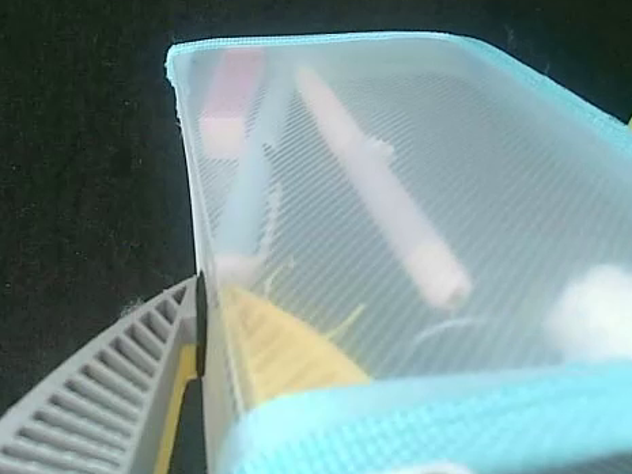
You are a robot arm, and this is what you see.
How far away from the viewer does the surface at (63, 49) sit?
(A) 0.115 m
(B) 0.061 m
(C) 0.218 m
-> C
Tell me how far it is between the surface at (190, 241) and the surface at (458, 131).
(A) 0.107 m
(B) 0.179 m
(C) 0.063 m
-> A
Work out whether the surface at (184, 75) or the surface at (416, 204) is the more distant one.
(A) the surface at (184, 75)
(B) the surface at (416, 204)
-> A
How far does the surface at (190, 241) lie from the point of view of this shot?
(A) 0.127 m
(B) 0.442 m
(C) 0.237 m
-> C
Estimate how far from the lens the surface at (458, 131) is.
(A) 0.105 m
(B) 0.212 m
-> B
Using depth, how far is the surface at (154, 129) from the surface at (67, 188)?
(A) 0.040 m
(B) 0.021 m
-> A
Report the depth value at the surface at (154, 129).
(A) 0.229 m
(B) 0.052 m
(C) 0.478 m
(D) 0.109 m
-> A
